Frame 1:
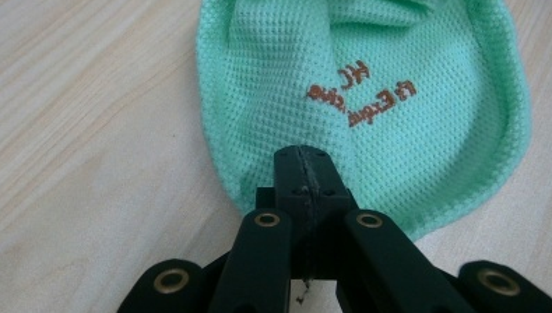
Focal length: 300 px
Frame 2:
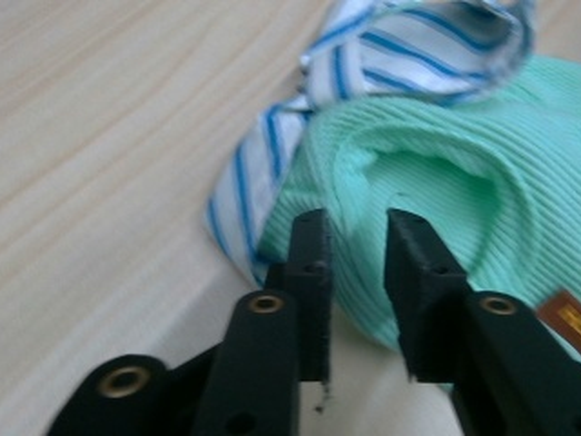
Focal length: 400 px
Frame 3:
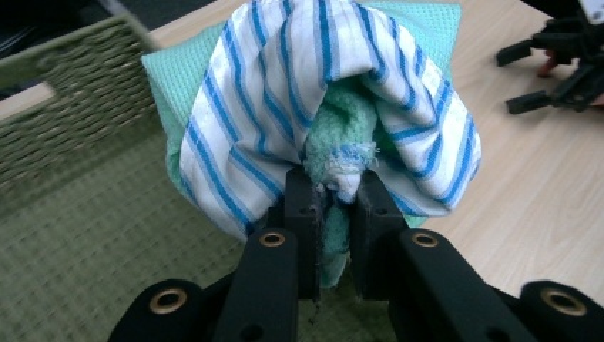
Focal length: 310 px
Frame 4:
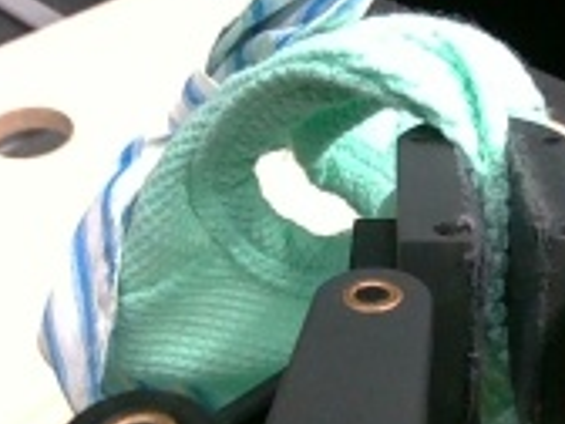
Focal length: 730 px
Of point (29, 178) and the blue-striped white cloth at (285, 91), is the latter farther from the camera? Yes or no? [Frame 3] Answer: No.
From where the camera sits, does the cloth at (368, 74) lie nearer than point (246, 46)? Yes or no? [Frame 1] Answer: No.
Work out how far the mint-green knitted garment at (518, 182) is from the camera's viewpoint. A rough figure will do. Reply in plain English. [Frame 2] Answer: The mint-green knitted garment at (518, 182) sits about 4 in away.
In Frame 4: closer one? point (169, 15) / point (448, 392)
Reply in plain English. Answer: Point (448, 392) is nearer.
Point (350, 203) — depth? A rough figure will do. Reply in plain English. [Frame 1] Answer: Roughly 3 in.
